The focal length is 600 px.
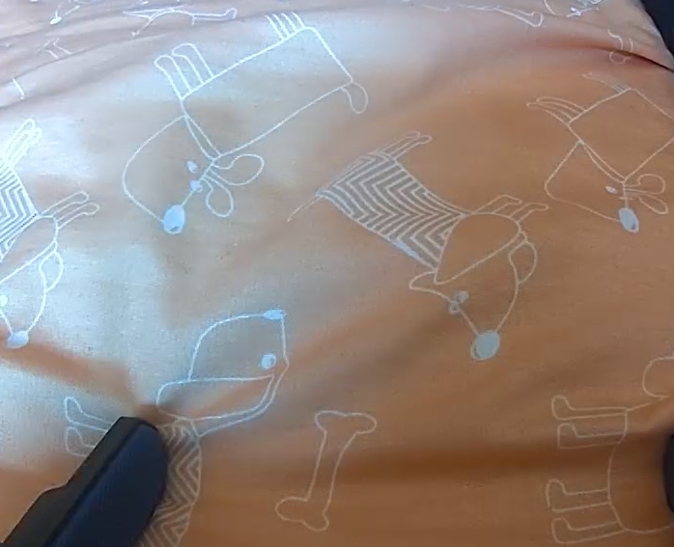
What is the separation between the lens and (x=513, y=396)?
0.11 metres

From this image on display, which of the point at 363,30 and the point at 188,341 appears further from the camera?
the point at 363,30

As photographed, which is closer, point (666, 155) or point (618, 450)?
point (618, 450)

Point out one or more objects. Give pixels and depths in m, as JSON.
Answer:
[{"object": "orange bedcover", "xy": [277, 101], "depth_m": 0.153}]

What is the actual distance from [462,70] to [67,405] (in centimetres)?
13.4

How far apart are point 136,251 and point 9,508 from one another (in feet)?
0.21

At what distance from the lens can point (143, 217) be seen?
13.5cm

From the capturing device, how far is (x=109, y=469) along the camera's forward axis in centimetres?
9.3

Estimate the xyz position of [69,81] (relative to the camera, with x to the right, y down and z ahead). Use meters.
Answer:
(-0.083, -0.057, 0.163)

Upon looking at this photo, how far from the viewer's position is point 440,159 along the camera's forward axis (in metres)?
0.14

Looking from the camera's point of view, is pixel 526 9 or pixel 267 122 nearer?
pixel 267 122

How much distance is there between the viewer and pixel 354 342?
0.12 m

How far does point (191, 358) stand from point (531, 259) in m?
0.07

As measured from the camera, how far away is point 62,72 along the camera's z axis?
16.7 cm

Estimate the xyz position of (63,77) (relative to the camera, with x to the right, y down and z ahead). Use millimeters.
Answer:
(-86, -59, 165)

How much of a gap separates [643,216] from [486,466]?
0.08 meters

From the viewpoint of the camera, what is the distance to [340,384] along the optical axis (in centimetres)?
11.3

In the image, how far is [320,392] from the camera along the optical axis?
0.11 metres
